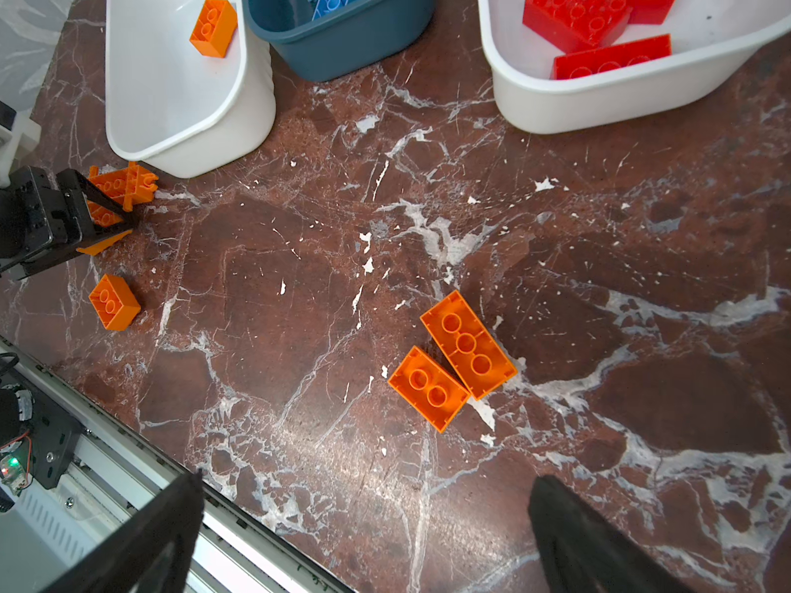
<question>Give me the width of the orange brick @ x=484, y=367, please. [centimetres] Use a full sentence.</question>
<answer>The breadth of the orange brick @ x=484, y=367 is about 3.2 cm.</answer>
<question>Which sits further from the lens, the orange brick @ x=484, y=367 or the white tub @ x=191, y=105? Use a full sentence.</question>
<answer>Of the white tub @ x=191, y=105 and the orange brick @ x=484, y=367, the camera is farther from the white tub.</answer>
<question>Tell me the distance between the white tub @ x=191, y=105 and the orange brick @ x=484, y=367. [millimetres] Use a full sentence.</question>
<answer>distance from the white tub @ x=191, y=105 to the orange brick @ x=484, y=367 is roughly 401 mm</answer>
